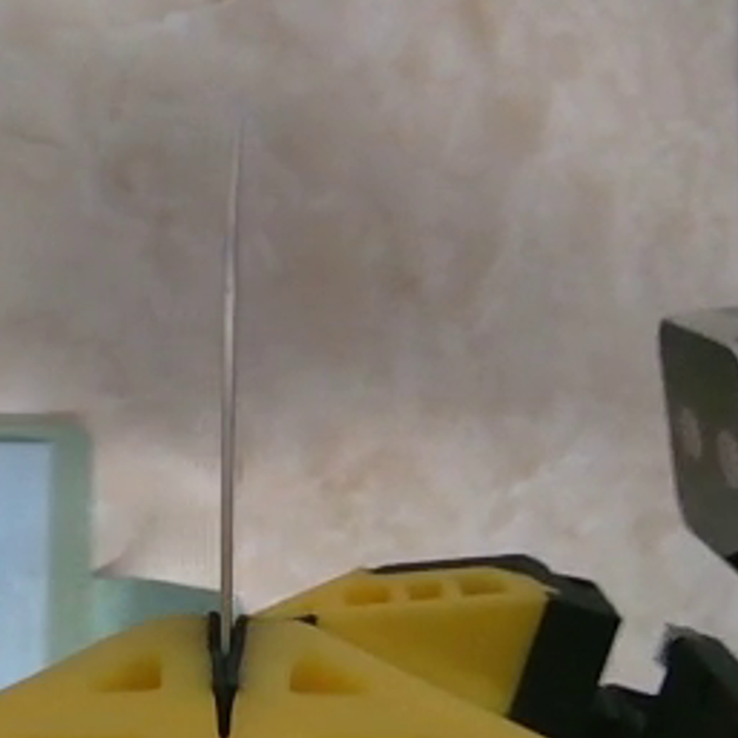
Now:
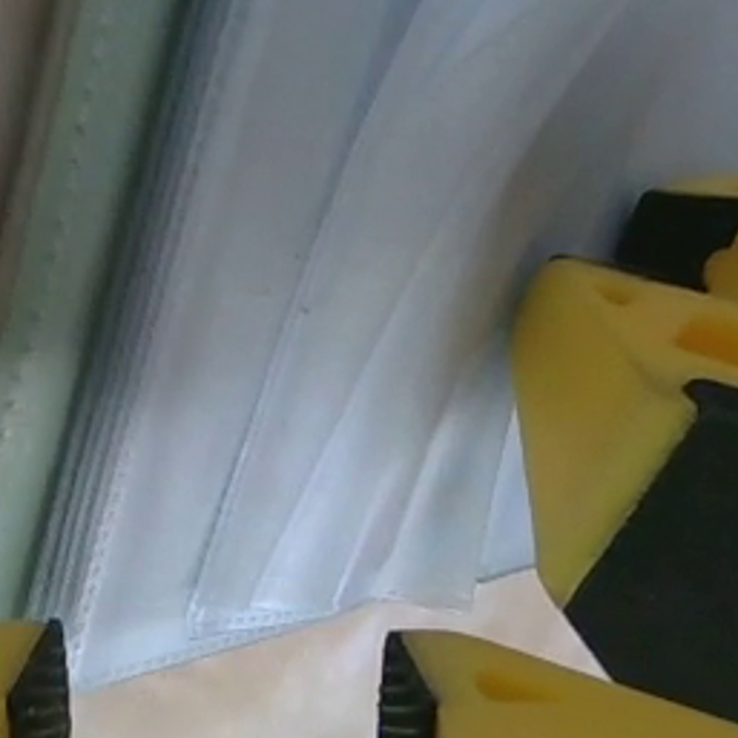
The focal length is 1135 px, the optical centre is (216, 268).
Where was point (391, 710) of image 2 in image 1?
on the gripper
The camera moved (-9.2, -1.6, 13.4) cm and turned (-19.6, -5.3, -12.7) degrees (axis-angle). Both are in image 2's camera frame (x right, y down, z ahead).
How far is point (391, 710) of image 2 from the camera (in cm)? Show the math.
Match in image 1: it moves with the camera, so can't triangulate
Estimated depth ≈ 8.8 cm
